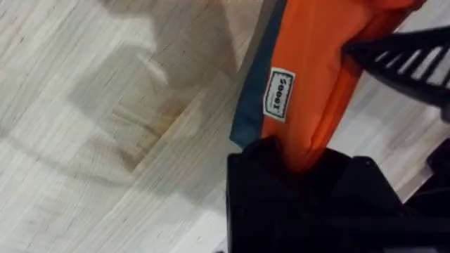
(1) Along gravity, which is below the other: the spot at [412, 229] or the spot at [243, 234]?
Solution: The spot at [243, 234] is lower.
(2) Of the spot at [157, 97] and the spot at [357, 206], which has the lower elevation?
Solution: It's the spot at [157, 97].
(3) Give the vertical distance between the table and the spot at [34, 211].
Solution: It's 0 millimetres up.
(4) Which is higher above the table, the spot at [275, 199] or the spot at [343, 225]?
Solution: It's the spot at [343, 225].
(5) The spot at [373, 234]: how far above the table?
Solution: Its height is 169 millimetres.
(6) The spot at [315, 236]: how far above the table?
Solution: Its height is 163 millimetres.
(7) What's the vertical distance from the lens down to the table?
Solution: The camera is at 213 millimetres.
